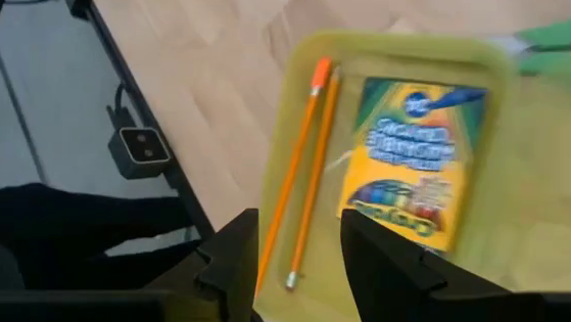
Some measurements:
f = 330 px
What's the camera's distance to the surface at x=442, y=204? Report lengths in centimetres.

around 20.1 cm

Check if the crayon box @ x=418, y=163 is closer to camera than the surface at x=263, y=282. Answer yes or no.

yes

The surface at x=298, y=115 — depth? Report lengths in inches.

around 10.8 in

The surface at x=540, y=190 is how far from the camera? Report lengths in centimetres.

around 20.0 cm

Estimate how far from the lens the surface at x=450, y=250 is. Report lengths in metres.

around 0.198 m

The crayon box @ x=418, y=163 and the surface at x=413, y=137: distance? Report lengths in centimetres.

around 1.6 cm

